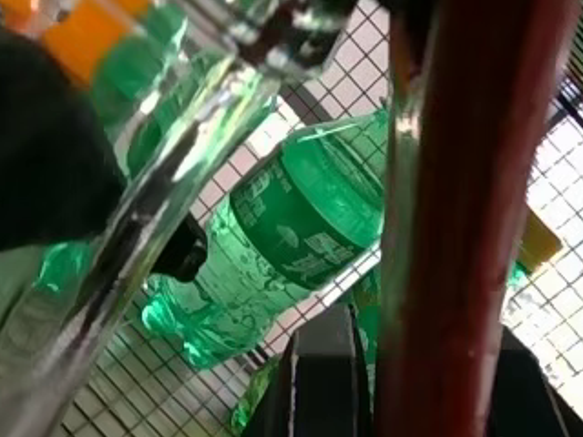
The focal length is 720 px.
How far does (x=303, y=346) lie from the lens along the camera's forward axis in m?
0.078

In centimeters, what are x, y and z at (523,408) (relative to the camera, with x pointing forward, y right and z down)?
(6.8, 2.3, 1.9)

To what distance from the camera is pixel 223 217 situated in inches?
12.21

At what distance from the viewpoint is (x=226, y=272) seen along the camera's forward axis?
30.1cm

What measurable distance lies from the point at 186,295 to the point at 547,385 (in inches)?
9.77

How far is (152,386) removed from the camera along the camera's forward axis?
0.280m

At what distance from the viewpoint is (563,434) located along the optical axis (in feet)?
0.218

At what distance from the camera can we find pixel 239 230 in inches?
11.90

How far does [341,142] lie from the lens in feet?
0.974

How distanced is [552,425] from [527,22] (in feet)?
0.126

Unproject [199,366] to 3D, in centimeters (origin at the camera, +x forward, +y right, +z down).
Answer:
(30.7, -3.9, 6.4)

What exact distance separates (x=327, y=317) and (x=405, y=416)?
3.0 centimetres

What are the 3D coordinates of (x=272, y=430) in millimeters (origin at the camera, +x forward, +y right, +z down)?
(68, -2, 21)

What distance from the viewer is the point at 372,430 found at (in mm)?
66

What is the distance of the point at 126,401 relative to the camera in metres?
0.262
